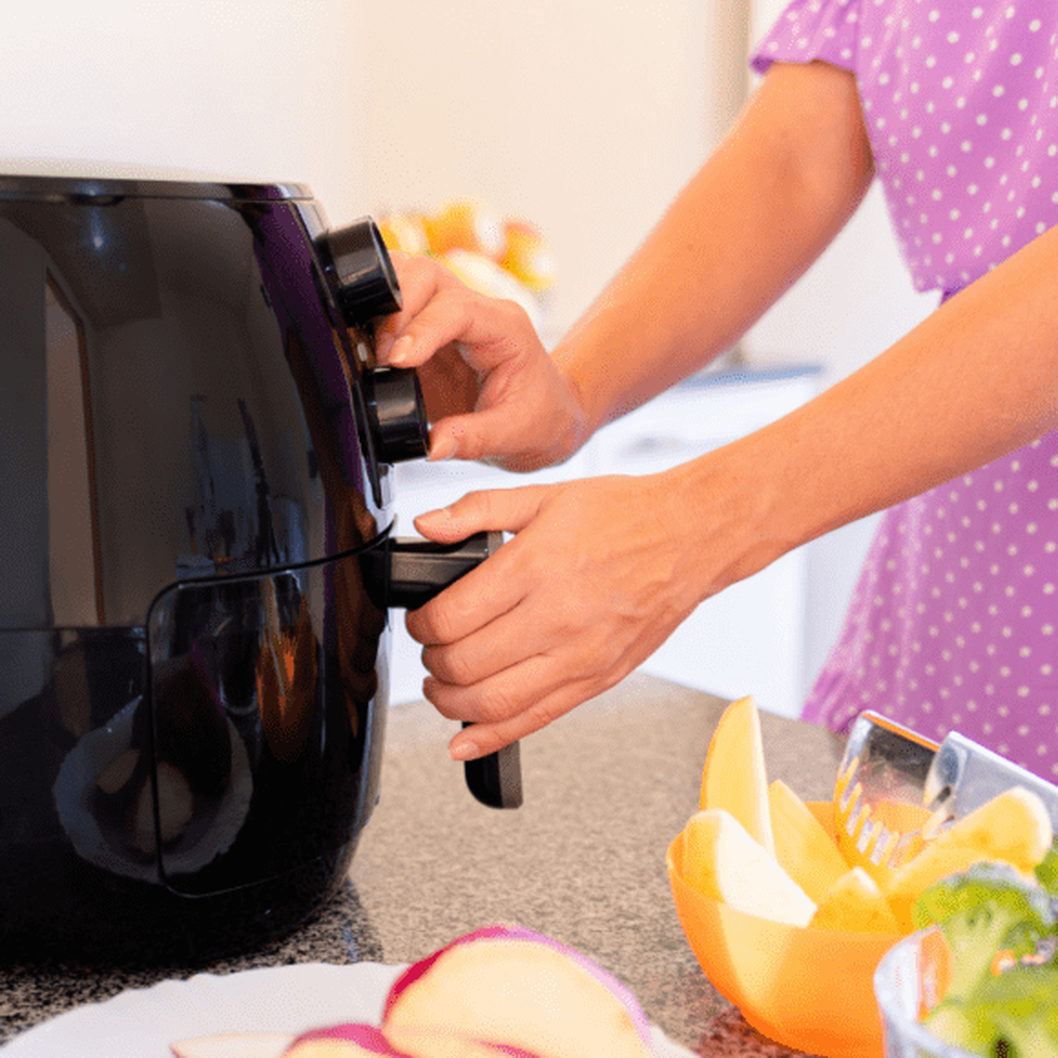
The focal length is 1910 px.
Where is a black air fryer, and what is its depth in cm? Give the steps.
Position in the image: (66, 555)
Endpoints: (28, 179), (112, 954)
Apparent size = √((112 - 28)² + (954 - 179)²) = 780 px
True size ≈ 32.0 cm
Depth = focal length × true size / apparent size = 1910 × 32.0 / 780 = 78.4 cm
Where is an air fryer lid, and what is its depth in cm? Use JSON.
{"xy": [28, 181], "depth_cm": 77.0}
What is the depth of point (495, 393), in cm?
107.7
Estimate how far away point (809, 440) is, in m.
0.971
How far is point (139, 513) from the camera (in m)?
0.765
